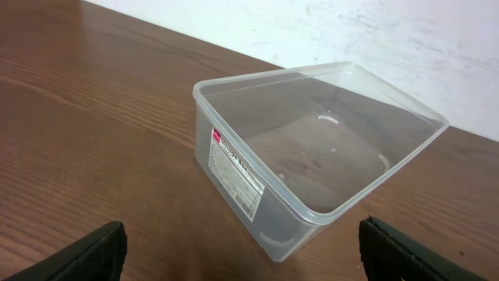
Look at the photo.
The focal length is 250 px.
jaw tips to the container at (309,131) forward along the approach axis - 0.32 m
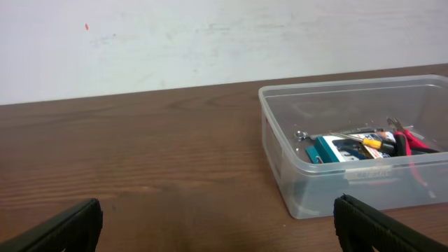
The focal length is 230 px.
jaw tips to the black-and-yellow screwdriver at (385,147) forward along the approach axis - 0.21 m
